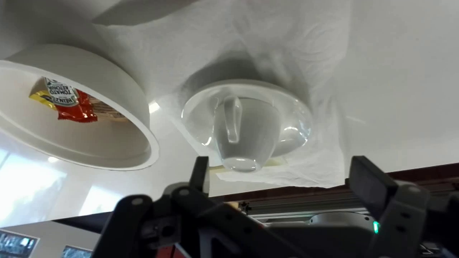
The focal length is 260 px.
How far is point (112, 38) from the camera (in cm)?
19.2
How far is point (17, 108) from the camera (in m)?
0.245
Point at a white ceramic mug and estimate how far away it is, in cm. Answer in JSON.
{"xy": [247, 117], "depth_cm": 21.5}
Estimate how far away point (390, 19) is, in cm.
15.8
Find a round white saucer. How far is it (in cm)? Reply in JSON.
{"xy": [198, 112], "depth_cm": 23.4}
